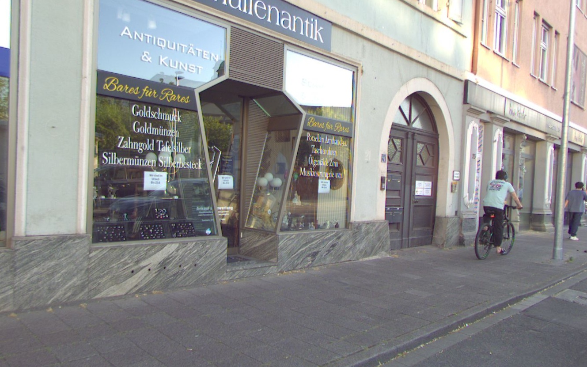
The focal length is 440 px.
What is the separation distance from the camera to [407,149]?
957 centimetres

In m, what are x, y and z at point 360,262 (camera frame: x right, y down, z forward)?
(1.10, 1.28, 7.46)

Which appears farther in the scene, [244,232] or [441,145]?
[441,145]

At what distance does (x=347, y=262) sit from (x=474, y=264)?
2521 millimetres

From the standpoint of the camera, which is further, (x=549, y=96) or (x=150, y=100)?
(x=549, y=96)

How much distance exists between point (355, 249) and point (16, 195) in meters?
5.44

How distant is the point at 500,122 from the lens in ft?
41.1

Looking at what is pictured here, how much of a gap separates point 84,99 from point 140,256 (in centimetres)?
174

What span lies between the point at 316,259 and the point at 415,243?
376cm

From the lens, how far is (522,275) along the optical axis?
24.5ft

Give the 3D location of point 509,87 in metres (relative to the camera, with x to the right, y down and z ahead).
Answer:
(5.82, -2.51, 12.68)

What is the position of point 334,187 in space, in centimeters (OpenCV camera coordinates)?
(72, 6, 803)

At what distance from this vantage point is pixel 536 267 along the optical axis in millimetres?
8350

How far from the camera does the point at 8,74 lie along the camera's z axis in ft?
12.5

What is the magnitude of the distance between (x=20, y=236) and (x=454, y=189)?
9.28 metres

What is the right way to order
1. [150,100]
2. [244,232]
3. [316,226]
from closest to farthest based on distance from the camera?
[150,100] → [244,232] → [316,226]

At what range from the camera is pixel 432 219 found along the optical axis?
10542 mm

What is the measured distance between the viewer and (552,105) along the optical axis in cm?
1595

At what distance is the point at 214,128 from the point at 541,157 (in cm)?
1141

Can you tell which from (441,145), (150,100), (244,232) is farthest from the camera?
(441,145)

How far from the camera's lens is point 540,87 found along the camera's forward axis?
14917mm

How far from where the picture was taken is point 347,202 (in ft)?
25.9

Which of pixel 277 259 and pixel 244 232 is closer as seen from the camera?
pixel 277 259
